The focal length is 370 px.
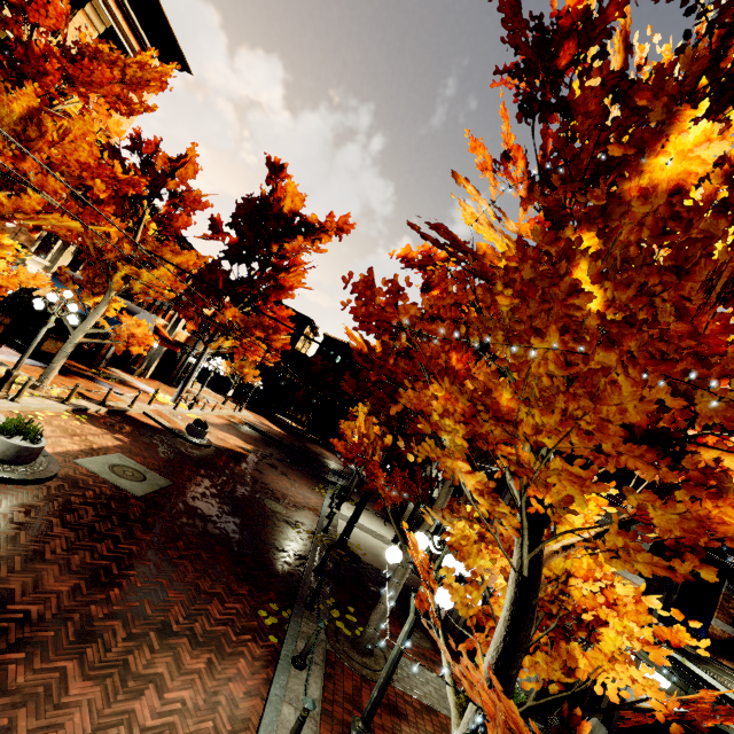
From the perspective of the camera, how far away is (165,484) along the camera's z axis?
1144 centimetres

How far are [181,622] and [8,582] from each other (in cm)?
263

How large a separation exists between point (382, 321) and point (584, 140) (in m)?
2.37

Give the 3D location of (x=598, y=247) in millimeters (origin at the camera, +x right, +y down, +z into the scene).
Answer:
(1751, -908, 2781)

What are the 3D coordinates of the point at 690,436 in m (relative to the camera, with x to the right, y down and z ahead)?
(2.61, 0.56, 2.96)

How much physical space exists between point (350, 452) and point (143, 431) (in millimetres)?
8964

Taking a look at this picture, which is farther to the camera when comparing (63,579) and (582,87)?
(63,579)

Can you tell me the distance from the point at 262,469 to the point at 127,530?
1133 centimetres

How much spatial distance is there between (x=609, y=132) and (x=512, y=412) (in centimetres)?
242

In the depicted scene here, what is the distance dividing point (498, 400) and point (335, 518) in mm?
16035

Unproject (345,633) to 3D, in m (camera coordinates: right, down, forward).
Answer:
(-0.49, 6.14, 8.45)

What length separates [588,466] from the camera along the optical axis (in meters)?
2.95

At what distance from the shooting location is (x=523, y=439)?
2768 mm

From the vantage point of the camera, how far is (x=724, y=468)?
3.20 meters

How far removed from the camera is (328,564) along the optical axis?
1170 centimetres

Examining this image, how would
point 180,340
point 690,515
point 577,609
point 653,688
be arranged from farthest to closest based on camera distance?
point 180,340
point 577,609
point 653,688
point 690,515

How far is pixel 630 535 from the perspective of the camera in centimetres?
248

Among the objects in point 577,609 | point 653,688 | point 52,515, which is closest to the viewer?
point 653,688

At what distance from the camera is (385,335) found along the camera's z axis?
3891 millimetres

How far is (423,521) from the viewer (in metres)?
8.98

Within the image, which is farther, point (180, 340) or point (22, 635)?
point (180, 340)

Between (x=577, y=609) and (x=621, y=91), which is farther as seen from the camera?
(x=577, y=609)

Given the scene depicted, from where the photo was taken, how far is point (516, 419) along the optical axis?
2.74m
